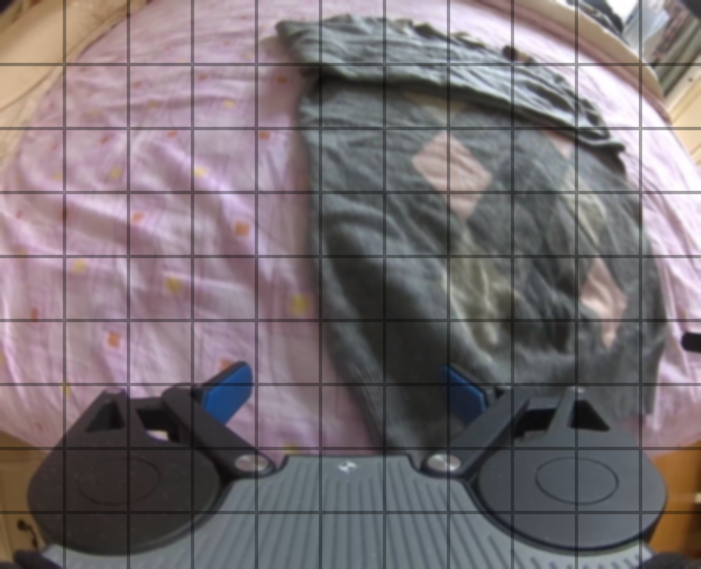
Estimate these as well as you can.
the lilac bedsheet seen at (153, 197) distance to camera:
196 mm.
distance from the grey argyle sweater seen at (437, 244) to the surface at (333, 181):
80 mm.
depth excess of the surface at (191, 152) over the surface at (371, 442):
47 mm.
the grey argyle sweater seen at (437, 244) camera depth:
205 mm.
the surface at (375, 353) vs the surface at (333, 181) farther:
The surface at (333, 181).
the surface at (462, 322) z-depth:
187 mm.
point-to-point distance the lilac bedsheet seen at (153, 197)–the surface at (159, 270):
60 mm.
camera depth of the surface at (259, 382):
172 mm.
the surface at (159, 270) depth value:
180 mm.
